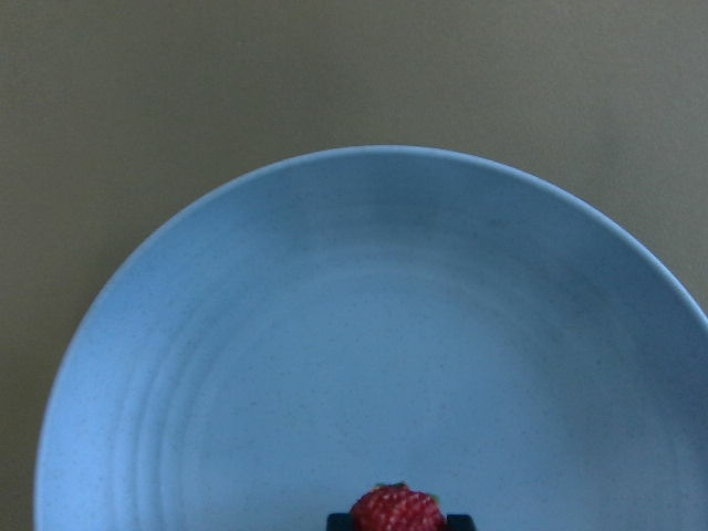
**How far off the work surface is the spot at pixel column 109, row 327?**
23 mm

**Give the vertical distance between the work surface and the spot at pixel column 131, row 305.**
22 mm

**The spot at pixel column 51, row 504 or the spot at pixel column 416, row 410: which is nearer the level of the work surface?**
the spot at pixel column 416, row 410

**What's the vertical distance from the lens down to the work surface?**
184 mm

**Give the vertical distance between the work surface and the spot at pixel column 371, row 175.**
17 mm

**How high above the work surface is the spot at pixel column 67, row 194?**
0 mm

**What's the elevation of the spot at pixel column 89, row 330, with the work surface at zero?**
26 mm

